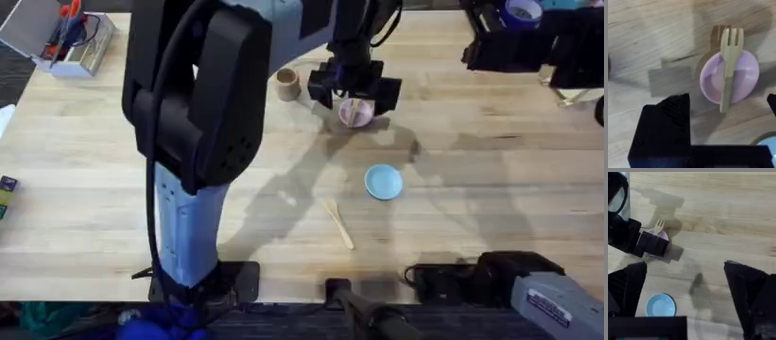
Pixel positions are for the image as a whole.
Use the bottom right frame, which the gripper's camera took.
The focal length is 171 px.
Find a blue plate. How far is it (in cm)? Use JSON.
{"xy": [660, 305], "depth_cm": 44.4}
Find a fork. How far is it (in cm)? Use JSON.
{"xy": [657, 225], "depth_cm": 48.7}
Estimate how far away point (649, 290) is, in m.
0.46
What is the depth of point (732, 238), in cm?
45.0
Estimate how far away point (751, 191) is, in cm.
46.7
